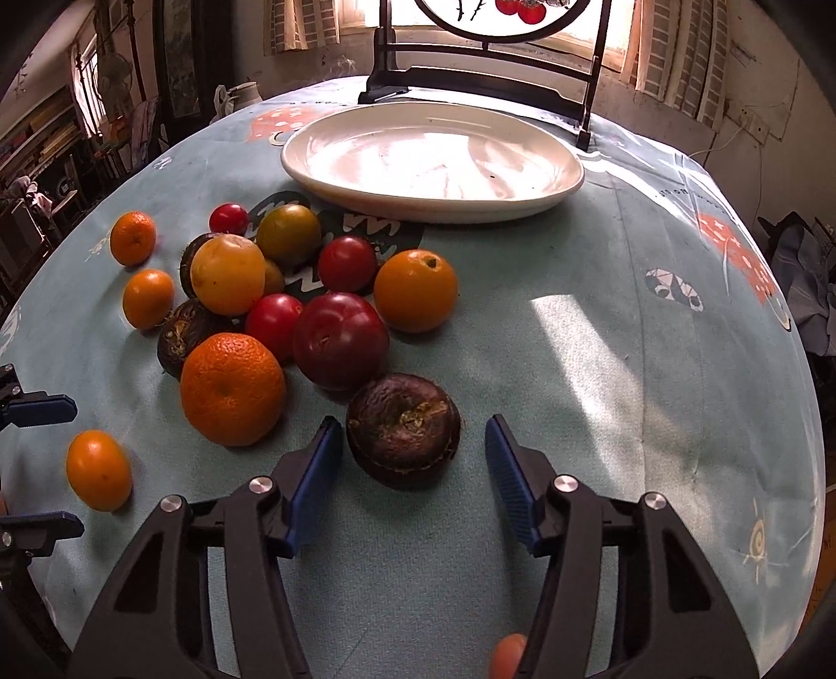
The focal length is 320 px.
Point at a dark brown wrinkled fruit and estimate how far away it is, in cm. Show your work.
Location: (402, 420)
Edge pixels: (351, 399), (450, 459)
Apparent span = sqrt((450 - 351)^2 + (459 - 399)^2) = 116 px
Actual span: about 4.0 cm
Depth = focal length * actual span / apparent span = 320 * 4.0 / 116 = 11.0 cm
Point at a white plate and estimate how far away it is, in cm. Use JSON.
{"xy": [407, 161], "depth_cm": 25.0}
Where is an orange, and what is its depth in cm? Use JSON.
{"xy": [233, 380], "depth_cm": 10.0}
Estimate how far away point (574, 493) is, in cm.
6.9
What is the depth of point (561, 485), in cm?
7.4
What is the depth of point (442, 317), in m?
0.138
